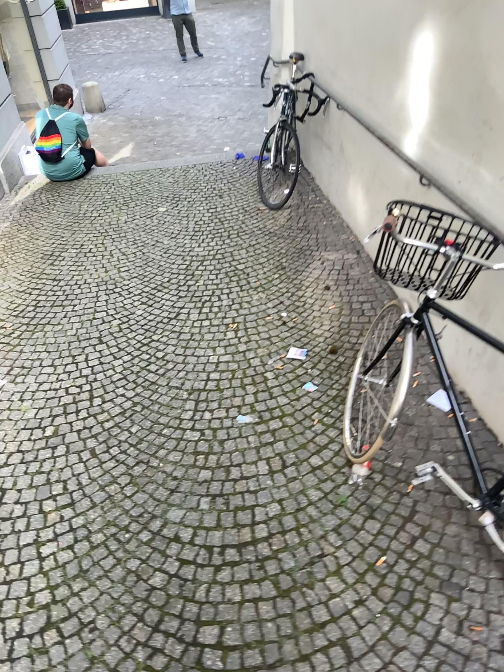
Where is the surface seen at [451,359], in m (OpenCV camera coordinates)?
(0.92, 0.14, 2.54)

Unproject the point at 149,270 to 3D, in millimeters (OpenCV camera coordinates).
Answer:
(-710, -410, 3896)

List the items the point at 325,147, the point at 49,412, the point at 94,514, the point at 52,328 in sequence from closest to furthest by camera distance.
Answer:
the point at 94,514
the point at 49,412
the point at 52,328
the point at 325,147

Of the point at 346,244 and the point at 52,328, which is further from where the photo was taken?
the point at 346,244

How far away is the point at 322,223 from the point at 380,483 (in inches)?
99.7

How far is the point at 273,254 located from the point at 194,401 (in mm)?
1567

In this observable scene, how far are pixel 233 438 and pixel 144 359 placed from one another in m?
0.81

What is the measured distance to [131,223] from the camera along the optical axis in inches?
182

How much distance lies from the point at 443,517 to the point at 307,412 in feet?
2.53

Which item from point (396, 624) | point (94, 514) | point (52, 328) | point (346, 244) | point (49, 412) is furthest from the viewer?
point (346, 244)

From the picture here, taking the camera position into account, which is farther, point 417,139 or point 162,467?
point 417,139

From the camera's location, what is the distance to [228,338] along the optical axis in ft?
10.3

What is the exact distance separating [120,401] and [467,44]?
2.15m

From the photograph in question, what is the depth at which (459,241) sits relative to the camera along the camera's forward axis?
2.11m

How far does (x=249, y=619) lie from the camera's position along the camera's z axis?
181 centimetres

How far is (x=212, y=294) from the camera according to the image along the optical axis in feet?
11.7

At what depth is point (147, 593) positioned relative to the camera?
192 cm

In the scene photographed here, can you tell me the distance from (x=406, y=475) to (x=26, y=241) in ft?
11.6

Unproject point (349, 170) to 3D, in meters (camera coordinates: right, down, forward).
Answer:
(0.71, -1.14, 3.99)

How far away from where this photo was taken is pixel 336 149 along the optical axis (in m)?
4.25

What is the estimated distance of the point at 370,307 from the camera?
322 centimetres

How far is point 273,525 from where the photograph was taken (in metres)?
2.10

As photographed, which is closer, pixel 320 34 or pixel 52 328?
pixel 52 328
